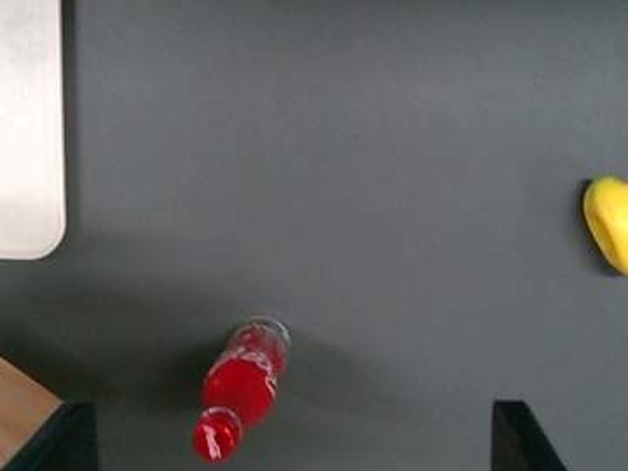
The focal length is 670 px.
> distance camera the surface at <164, 438>
Report lengths in mm. Digits only.
644
> please estimate depth for the surface at <63, 245>
Report lengths in mm. Digits only.
619
> What's the depth of the surface at <285, 348> in this frame, in mm? Digits only.
602
> From where this photo was taken, how far away is the surface at <320, 126>, in mm? Digits only.
583
> The surface at <313, 84> is how far from the surface at <63, 245>, in mm? Digits only.
270
> Work out how far the surface at <515, 309> is from the camera's viewpoint. Report lengths in mm. Digits only.
598
> Please tell me the depth of the surface at <178, 454> as seen from the camera. Report lengths in mm. Digits only.
646
> Between the surface at <320, 126> and the surface at <178, 454>, what's the distance, in mm? Digits only.
333
